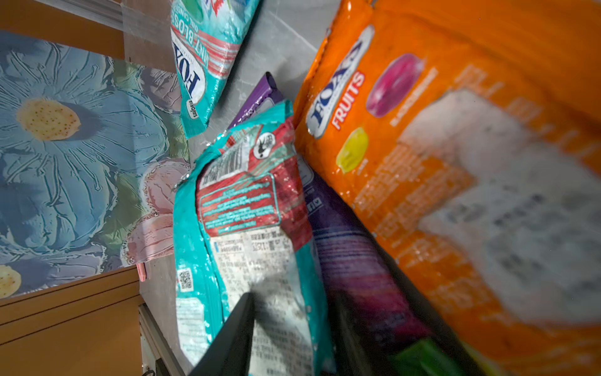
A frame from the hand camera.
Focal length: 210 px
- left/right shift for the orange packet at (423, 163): right: 37 millimeters
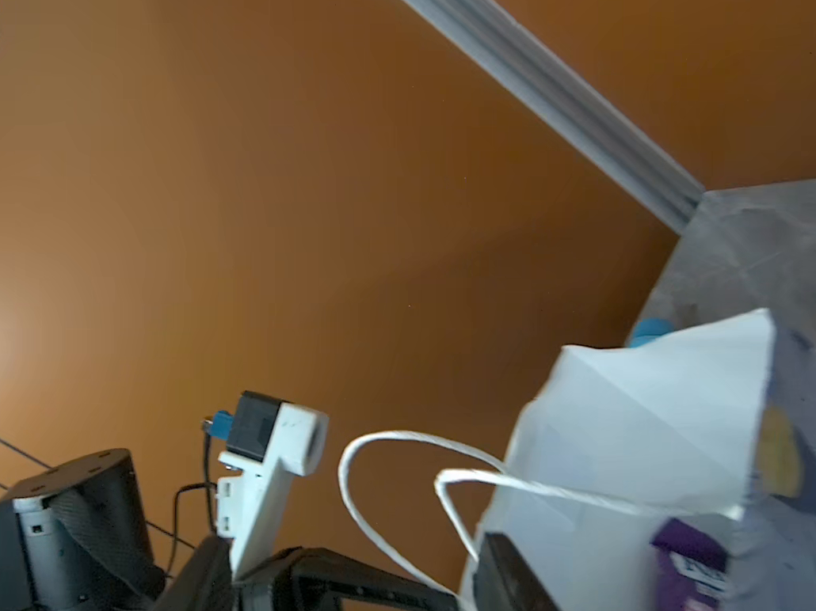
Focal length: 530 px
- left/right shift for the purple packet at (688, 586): right: 183 millimeters
